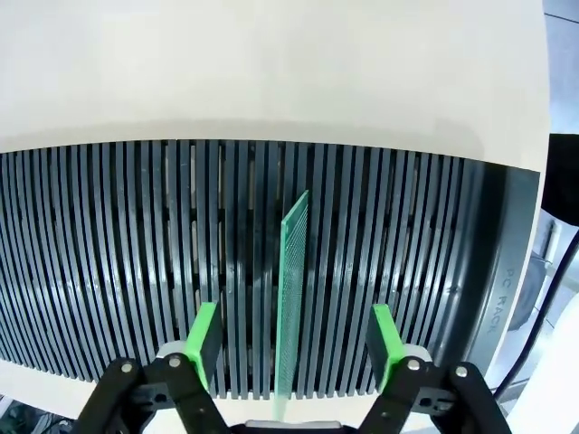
Query: Hey, which is nearer the camera, point x=359, y=380 or the black ribbed rack near x=109, y=253?
Result: black ribbed rack near x=109, y=253
Query: Please estimate how far the black ribbed rack near x=109, y=253 lies from point x=359, y=380. Answer in inches. Roughly is fine. Just the number.
Result: 8
Query: how far point x=204, y=257 from point x=451, y=127
Answer in inches. Roughly is fine. Just the number.
Result: 7
Query: depth from camera for point x=408, y=88
Answer in inches. Roughly is fine. Just the number.
Result: 7
